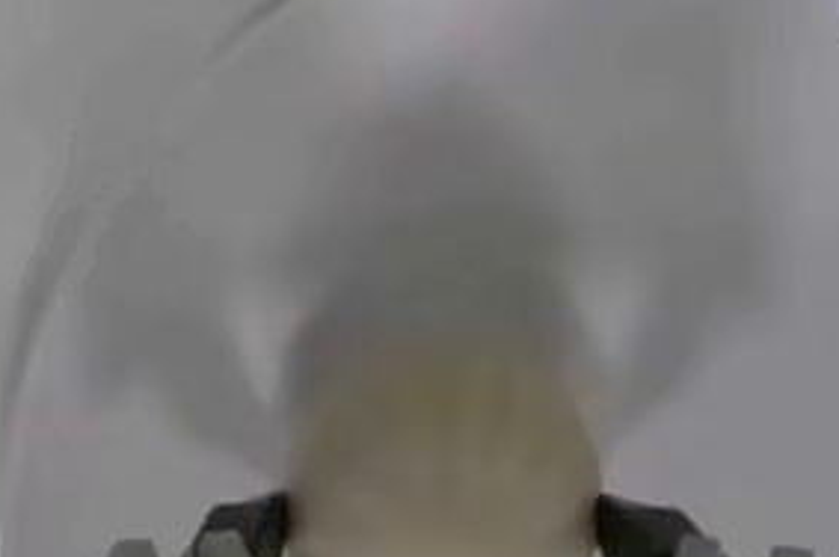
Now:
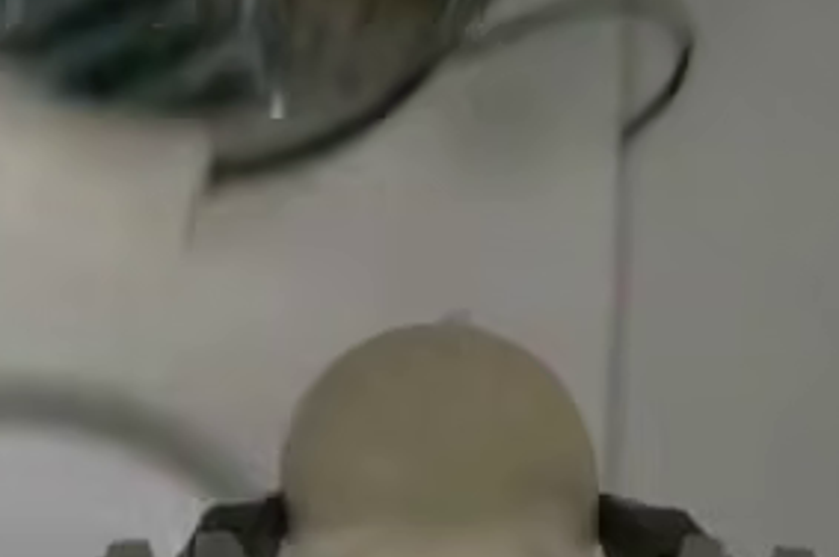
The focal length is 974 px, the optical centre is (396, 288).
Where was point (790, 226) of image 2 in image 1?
out of view
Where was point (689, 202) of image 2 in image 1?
out of view
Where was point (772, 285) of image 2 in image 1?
out of view
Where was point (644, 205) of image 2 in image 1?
out of view
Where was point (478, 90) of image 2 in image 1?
out of view
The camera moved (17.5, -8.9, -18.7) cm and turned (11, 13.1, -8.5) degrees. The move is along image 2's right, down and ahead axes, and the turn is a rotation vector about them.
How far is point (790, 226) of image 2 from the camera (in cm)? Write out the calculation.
Match in image 1: out of view, so can't triangulate
Estimated depth: about 61.3 cm
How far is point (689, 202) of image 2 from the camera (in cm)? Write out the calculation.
Match in image 1: out of view, so can't triangulate
Estimated depth: about 59.1 cm
